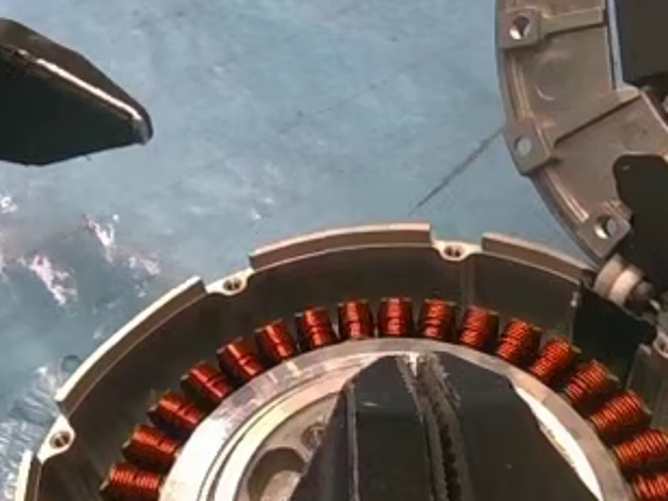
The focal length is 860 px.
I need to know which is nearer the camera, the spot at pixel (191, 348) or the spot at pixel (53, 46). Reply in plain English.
The spot at pixel (191, 348), by the look of it.
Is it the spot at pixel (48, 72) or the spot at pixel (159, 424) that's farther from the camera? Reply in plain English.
The spot at pixel (48, 72), by depth.
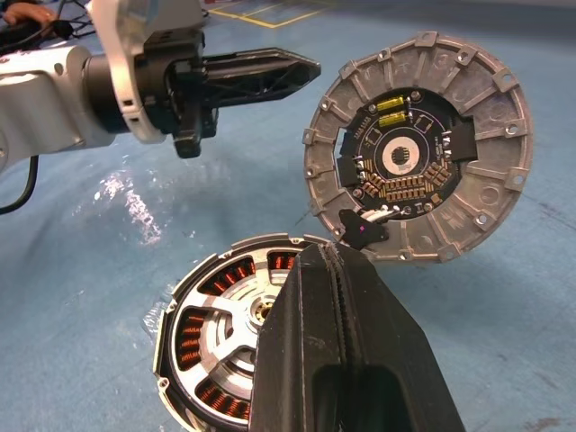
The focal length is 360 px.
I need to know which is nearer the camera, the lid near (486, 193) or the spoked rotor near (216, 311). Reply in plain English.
The lid, by the look of it.
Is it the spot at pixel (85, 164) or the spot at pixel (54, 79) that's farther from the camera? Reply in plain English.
The spot at pixel (85, 164), by depth.
